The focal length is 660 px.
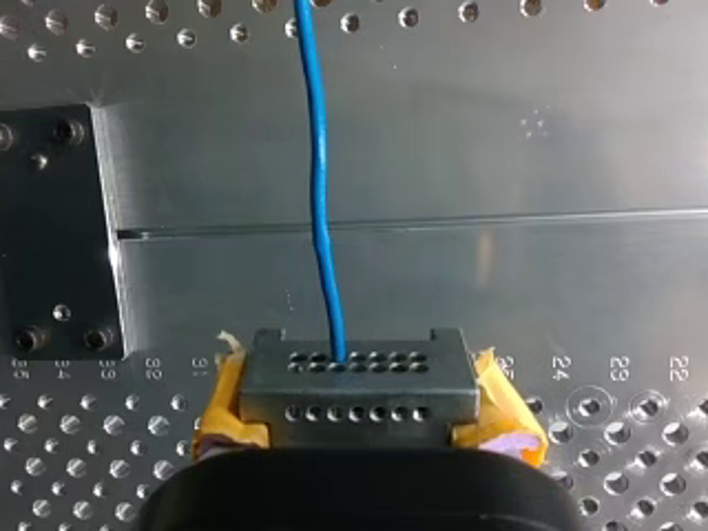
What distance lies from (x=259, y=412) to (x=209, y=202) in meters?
0.153

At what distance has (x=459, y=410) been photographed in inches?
4.44

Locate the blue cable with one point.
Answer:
(319, 189)

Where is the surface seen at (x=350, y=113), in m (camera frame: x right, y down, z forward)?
(-0.001, -0.054, 0.239)

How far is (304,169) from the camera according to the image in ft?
0.804

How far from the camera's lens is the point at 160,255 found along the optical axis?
261mm

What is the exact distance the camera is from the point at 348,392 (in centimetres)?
11.2

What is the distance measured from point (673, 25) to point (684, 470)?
155 millimetres

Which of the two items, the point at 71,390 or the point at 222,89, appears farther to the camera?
the point at 71,390

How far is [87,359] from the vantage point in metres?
0.268

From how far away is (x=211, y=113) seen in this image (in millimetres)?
247

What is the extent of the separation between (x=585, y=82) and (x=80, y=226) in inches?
7.55

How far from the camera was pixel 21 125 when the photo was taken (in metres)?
0.255

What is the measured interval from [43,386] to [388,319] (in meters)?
0.150

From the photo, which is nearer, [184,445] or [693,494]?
[693,494]

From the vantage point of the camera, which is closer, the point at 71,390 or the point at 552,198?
the point at 552,198

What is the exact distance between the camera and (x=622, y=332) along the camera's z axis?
23.8 centimetres

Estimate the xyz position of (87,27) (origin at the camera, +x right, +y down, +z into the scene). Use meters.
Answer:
(-0.098, -0.087, 0.248)

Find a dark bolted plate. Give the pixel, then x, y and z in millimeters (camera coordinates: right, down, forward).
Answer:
(49, 226), at (-119, -15, 262)
